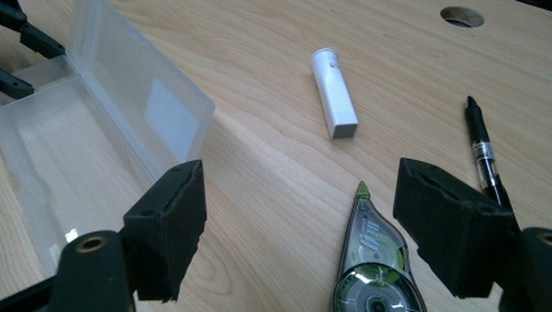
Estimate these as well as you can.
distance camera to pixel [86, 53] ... 9.8in
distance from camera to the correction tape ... 6.2in
